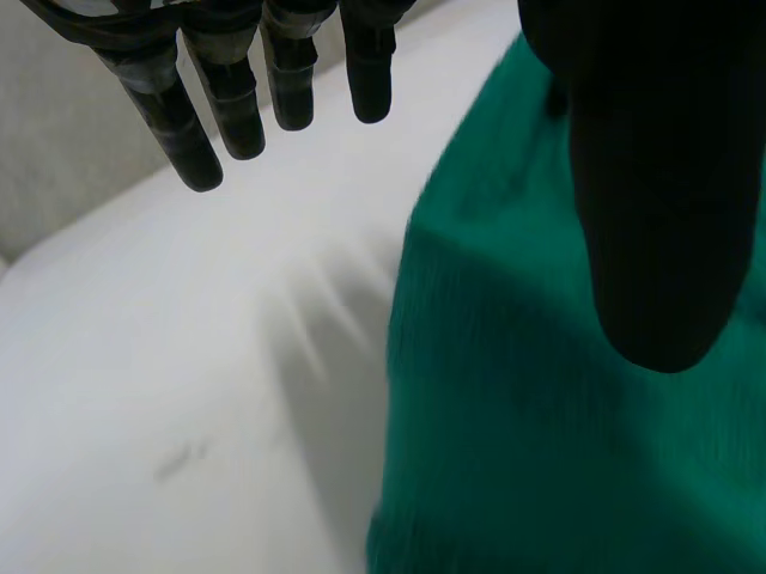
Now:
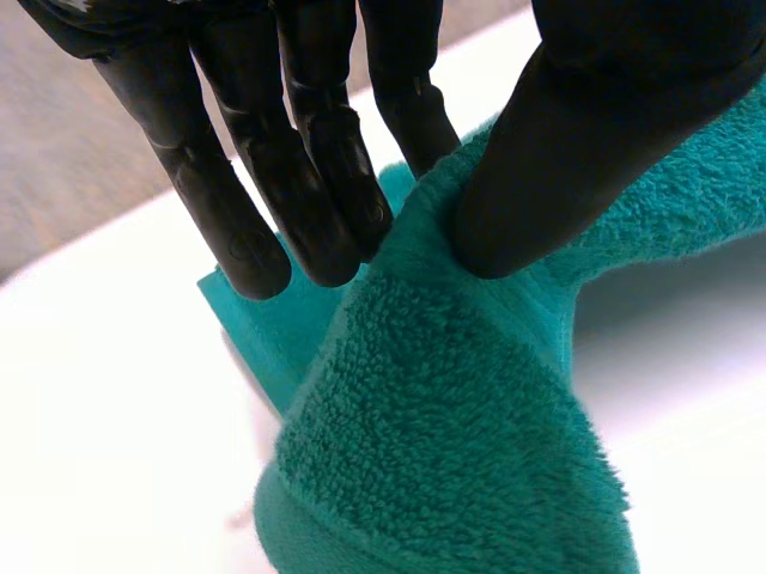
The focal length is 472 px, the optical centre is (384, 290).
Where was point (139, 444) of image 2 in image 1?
[96, 400]
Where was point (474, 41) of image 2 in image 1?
out of view
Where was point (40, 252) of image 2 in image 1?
[48, 232]
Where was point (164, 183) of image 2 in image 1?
[163, 159]
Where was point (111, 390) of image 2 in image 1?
[83, 351]
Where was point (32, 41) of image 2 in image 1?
[22, 18]
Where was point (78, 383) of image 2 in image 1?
[57, 347]
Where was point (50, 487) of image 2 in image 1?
[14, 443]
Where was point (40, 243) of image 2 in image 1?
[47, 223]
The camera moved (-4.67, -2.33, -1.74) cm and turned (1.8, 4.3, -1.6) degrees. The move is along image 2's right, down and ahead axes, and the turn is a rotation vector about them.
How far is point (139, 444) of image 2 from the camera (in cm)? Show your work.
In image 1: (96, 400)
Lens distortion: small
Without the rotation = (96, 400) rotated by (-1.8, -4.3, 1.6) degrees = (39, 413)
Parallax in x = 39 - 139 = -100 px
Pixels from centre = 39 - 384 = -345 px
Depth = (focal length * move right - pixels from centre * move ahead) / parallax = (472 * (-4.67) - (-345) * (-1.74)) / (-100) = (-2204.24 - 600.3) / (-100) = -2804.54 / (-100) = 28.0 cm
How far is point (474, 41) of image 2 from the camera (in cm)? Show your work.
In image 1: out of view, so can't triangulate
Depth by eye ~ 71.8 cm
